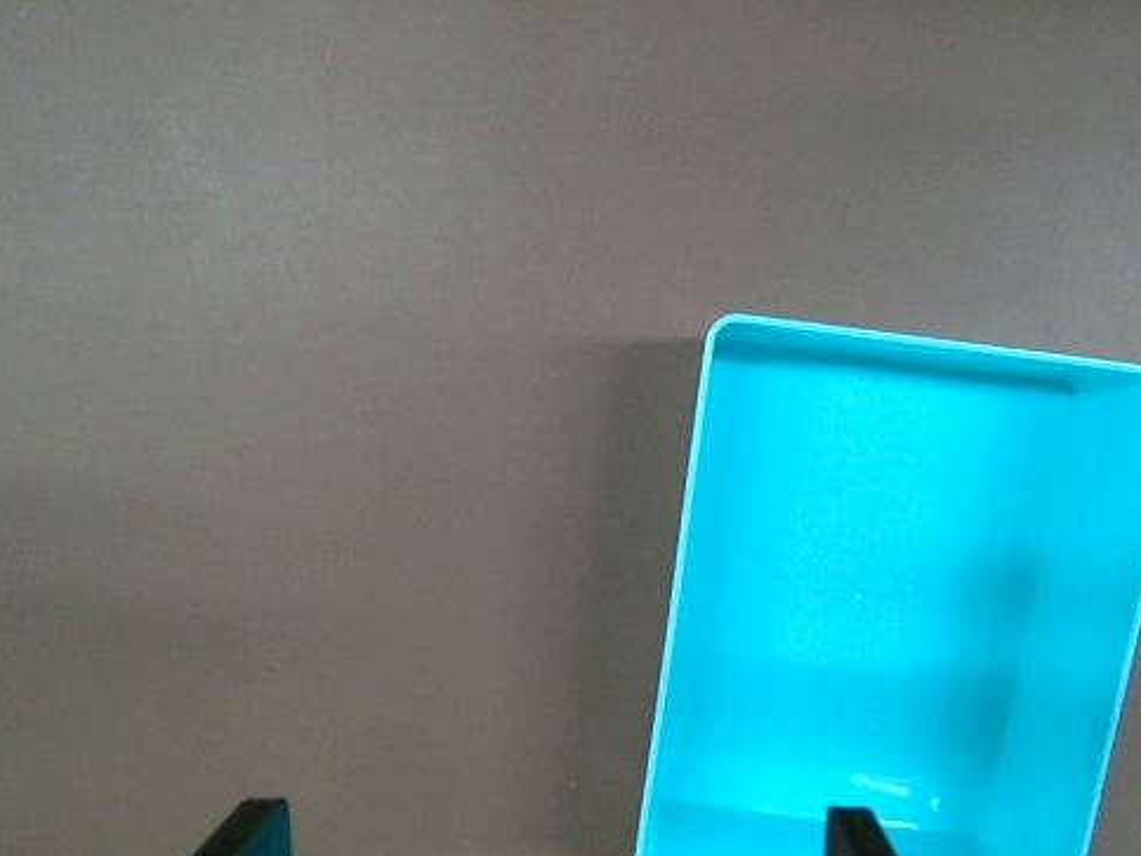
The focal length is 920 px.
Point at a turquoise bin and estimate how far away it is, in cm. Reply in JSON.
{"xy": [927, 519], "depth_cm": 56.0}
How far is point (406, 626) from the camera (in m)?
0.577
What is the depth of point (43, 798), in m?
0.599
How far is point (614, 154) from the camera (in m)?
0.534
